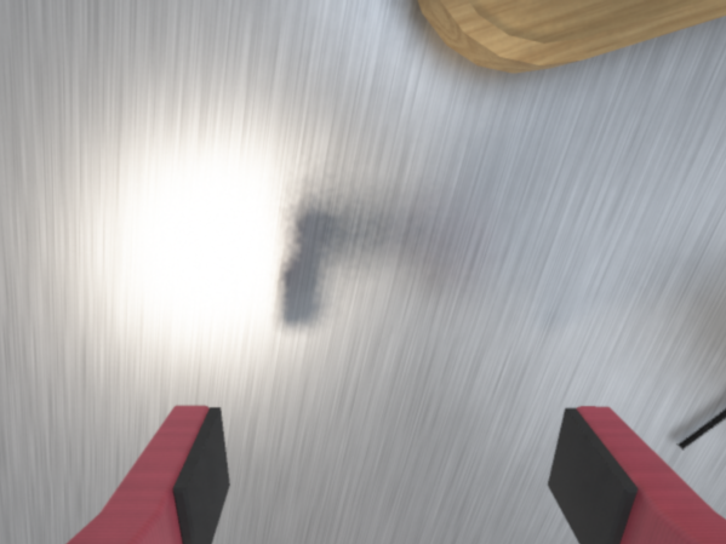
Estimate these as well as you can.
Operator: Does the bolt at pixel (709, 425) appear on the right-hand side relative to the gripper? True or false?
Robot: True.
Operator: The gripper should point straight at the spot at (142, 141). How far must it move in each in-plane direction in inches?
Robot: 2.5 left, 2.3 up
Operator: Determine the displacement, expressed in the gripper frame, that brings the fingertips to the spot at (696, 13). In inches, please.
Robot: 2.7 right, 3.3 up, 1.5 forward
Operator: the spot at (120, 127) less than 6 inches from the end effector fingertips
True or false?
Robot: True.
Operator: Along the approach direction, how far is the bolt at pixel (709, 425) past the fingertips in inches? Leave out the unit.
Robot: 2.0
